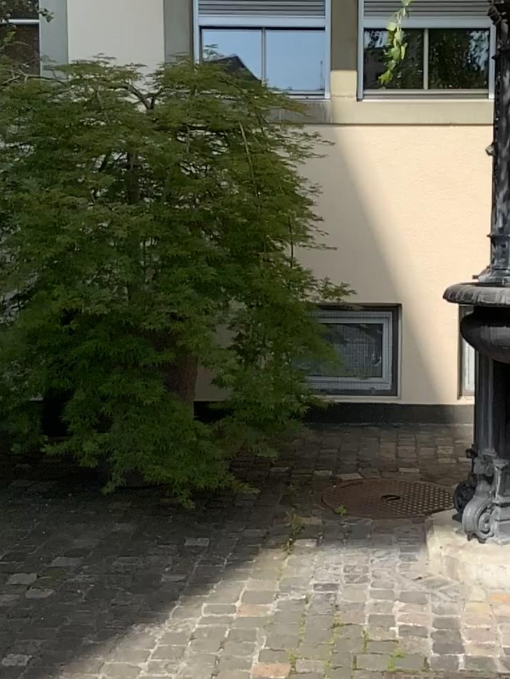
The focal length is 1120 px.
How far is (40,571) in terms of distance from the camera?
398 centimetres

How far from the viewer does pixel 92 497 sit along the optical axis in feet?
16.2

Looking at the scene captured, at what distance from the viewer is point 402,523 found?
4.50 metres

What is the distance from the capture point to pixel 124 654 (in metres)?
3.27

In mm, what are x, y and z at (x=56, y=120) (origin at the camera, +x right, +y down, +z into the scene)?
(-771, -854, 4432)

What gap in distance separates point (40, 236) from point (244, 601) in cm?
159

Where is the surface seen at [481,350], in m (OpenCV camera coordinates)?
(0.72, 0.04, 3.54)

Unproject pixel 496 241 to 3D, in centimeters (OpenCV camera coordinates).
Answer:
(85, -35, 389)

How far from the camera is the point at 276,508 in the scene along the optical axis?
4742 millimetres

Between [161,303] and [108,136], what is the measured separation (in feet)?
2.27

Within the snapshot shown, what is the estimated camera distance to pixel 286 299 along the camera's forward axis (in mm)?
4669

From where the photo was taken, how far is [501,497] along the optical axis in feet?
13.0

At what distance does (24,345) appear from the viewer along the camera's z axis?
4422 millimetres

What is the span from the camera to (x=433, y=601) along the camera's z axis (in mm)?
3615
